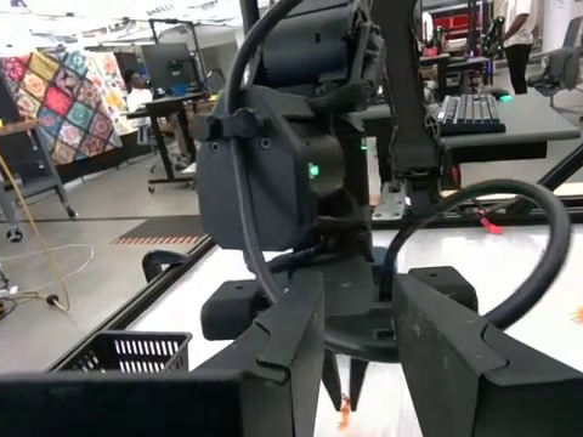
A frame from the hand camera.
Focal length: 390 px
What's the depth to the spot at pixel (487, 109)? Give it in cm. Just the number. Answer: 98.0
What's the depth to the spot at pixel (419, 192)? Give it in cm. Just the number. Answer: 61.4
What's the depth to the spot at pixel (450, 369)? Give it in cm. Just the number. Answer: 6.7
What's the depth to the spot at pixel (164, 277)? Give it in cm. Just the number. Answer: 59.7
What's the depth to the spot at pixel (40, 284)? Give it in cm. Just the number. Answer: 280.4
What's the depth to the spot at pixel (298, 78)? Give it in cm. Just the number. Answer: 23.8
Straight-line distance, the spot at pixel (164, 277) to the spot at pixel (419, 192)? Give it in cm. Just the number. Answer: 41.2
